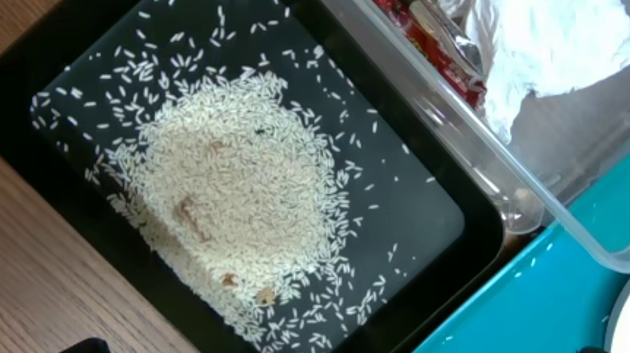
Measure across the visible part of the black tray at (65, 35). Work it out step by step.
Actual size: about 19.9 cm
Edge pixels: (123, 273), (364, 58)
Size in pixels = sqrt((364 - 123)^2 + (273 - 58)^2) = 323 px
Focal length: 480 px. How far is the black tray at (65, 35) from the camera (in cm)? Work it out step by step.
Depth = focal length * actual size / size in pixels = 480 * 19.9 / 323 = 29.6 cm
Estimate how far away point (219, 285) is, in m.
0.313
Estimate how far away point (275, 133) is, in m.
0.304
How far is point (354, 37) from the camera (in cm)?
28.7
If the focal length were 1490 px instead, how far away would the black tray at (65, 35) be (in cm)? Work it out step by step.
Depth = focal length * actual size / size in pixels = 1490 * 19.9 / 323 = 91.8 cm
